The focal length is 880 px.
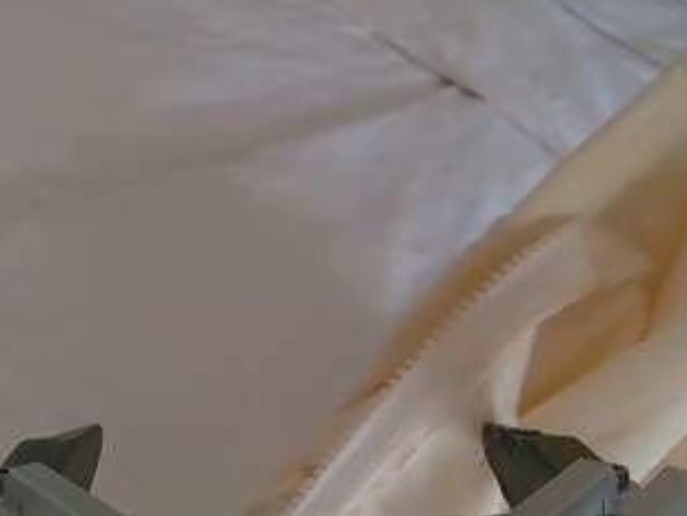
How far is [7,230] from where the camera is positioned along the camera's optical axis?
19.29 inches

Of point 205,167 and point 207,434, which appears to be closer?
point 207,434

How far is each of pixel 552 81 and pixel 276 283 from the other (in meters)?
0.41

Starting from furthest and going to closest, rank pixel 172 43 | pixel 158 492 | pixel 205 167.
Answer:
pixel 172 43 > pixel 205 167 > pixel 158 492

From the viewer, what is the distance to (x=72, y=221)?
51.7 cm

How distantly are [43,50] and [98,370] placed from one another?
1.115 feet

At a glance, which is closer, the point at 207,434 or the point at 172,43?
the point at 207,434

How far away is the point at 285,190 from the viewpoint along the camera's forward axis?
0.62 m

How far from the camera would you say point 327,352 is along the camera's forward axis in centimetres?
50.2

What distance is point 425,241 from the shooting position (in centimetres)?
61.8

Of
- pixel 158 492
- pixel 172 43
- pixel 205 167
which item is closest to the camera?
pixel 158 492

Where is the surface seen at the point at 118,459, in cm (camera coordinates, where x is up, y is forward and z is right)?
(-9.3, 39.5, -10.3)

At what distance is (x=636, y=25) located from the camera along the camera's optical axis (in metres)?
0.96

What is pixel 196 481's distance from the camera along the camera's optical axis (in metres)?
0.40

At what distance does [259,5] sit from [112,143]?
32.0cm

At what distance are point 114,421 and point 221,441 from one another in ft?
0.17

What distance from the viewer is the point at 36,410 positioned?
39.9 centimetres

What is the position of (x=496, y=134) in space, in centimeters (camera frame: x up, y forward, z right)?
(10.8, 77.7, 13.1)

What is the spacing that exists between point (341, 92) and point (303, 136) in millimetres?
103

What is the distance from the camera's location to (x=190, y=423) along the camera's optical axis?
1.401ft

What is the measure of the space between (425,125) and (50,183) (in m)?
0.34

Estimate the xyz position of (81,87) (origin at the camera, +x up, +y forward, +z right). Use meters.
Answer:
(0.128, 0.640, -0.198)
